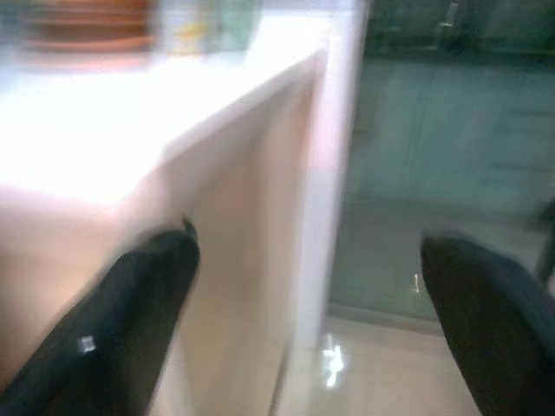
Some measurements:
**Give the 3D distance separating the spot at pixel 363,394 and the spot at pixel 311,301. [mm]**
249 millimetres

**I'm trying to figure out if the spot at pixel 329,54 or the spot at pixel 311,301 is closer to the camera. Which?**
The spot at pixel 329,54

**I need to know which of the spot at pixel 499,264 and the spot at pixel 529,189 is farther from the camera.**
The spot at pixel 529,189

**Which is the more distant of the spot at pixel 363,394 and the spot at pixel 159,362?**
The spot at pixel 363,394

**I need the actual distance from the spot at pixel 151,268 to the spot at pixel 329,54, not the on-screen one. [mm]**
631 millimetres

**Let me know the depth of the spot at pixel 151,268. [mm]**
72 millimetres

